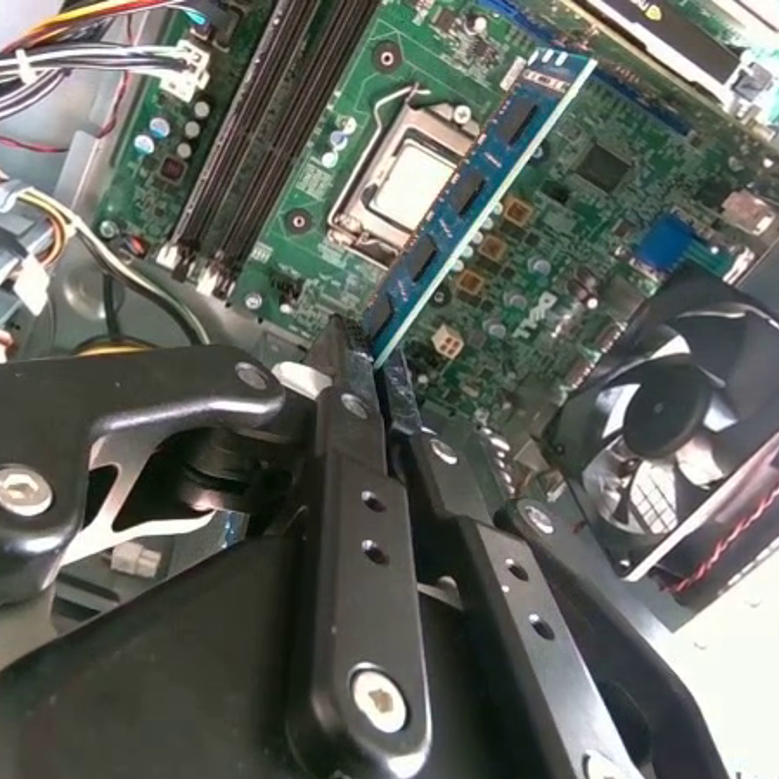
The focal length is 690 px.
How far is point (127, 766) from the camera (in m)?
0.058
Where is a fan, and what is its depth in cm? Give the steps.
Pixel: (686, 433)
Edge pixels: (595, 528), (768, 314)
Size in the image = sqrt((768 - 595)^2 + (528 - 314)^2) = 275 px
Actual size: about 9.2 cm
Distance = focal length * actual size / size in the image = 690 * 9.2 / 275 = 23.1 cm
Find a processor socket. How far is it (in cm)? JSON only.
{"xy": [412, 180], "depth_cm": 29.1}
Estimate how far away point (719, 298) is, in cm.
24.3
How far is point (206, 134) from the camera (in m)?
0.282
